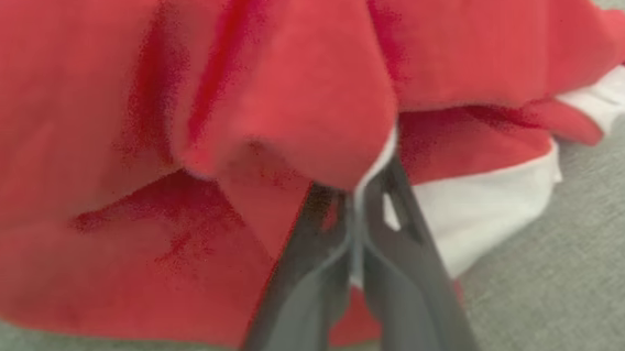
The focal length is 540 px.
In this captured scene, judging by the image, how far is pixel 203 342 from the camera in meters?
0.12

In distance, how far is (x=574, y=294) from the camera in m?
0.14

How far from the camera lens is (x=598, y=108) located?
0.15 metres

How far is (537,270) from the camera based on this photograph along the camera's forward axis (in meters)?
0.14

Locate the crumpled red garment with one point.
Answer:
(172,4)

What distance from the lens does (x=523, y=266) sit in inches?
5.59

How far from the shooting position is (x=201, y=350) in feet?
0.40

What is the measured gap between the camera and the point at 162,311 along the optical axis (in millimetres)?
119

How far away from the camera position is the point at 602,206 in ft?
0.53
